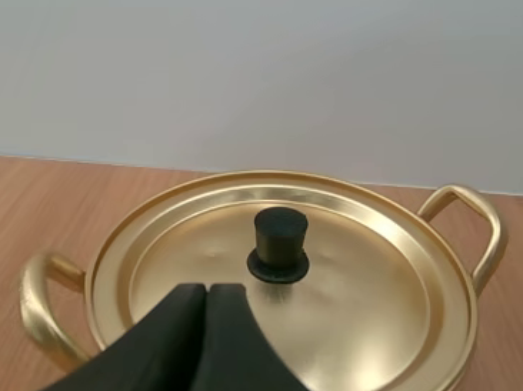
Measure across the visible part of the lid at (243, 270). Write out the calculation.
True size ≈ 15.6 cm
Endpoints: (115, 231), (473, 341)
Apparent size = √((473 − 115)² + (341 − 231)²) = 375 px
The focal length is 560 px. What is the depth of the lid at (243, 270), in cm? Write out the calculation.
Distance = focal length × true size / apparent size = 560 × 15.6 / 375 = 23.3 cm
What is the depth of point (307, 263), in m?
0.225
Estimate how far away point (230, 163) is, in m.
0.444
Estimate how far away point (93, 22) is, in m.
0.387
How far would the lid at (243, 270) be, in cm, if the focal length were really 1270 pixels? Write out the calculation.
Distance = focal length × true size / apparent size = 1270 × 15.6 / 375 = 52.8 cm
